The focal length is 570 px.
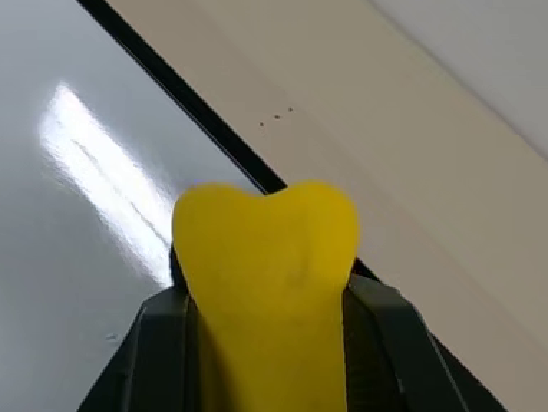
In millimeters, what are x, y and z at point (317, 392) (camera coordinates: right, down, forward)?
(7, 29, 87)

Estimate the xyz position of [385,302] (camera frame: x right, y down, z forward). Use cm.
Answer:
(1.6, 1.5, 8.6)

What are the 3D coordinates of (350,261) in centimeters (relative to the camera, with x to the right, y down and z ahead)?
(1.3, 0.9, 9.6)

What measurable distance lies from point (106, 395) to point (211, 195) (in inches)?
1.59

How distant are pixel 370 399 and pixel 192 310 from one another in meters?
0.030

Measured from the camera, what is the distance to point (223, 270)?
0.091 metres

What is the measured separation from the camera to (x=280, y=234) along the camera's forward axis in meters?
0.095

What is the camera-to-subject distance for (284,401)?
8.6 cm

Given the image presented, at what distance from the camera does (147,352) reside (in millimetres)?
70

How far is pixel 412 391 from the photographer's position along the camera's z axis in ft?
0.220

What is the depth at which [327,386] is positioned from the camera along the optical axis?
88 millimetres

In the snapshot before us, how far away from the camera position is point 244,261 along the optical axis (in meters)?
0.092

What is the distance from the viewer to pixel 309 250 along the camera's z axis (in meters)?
0.095

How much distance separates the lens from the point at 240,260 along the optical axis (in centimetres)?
9.2
